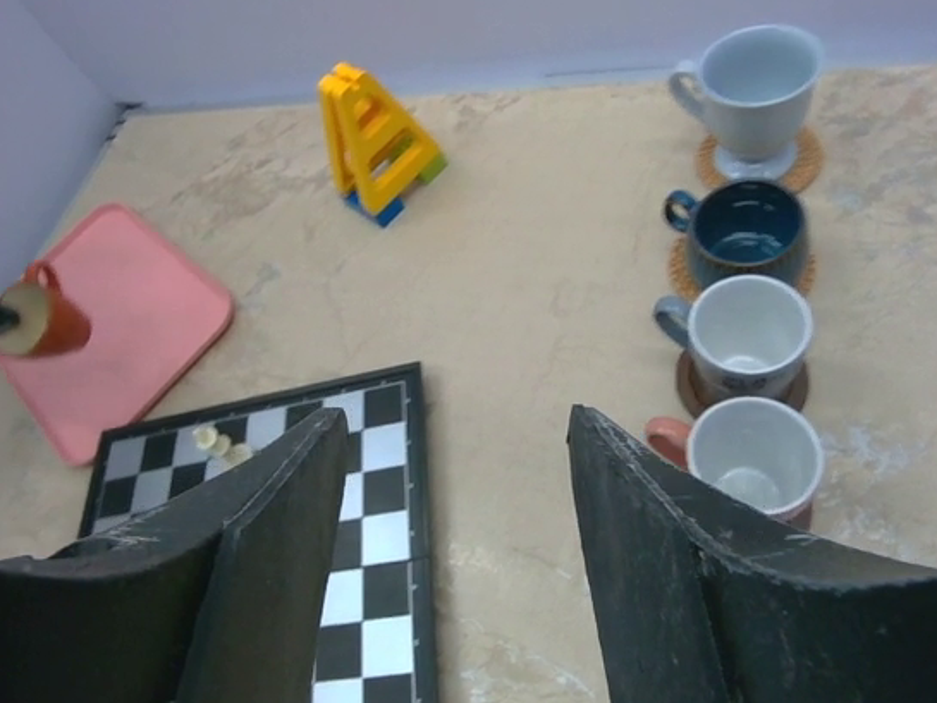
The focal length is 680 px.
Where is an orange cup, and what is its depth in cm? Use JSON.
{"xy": [52, 329], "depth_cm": 53.2}
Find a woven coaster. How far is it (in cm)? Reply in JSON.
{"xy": [803, 172], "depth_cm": 55.2}
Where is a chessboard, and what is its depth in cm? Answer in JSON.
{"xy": [375, 688], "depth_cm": 44.0}
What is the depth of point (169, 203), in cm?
79.8
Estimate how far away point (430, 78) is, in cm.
76.3
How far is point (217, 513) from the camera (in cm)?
8.6
